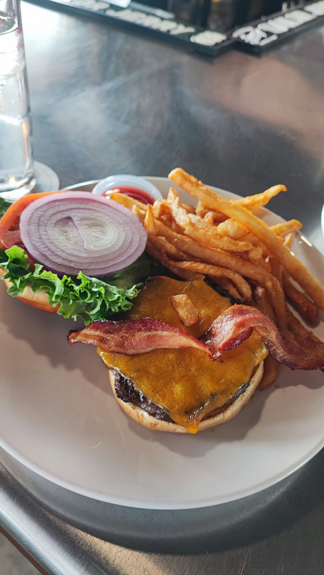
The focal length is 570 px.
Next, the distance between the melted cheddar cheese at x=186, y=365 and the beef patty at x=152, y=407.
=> approximately 1.4 inches
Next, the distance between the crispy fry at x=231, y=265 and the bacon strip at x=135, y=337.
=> approximately 3.8 inches
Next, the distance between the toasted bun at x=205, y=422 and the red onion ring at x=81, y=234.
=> approximately 6.5 inches
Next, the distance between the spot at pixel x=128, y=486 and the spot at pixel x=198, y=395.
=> approximately 2.7 inches
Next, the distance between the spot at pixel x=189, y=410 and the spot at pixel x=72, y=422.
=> approximately 3.2 inches
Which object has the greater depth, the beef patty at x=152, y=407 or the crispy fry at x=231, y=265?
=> the crispy fry
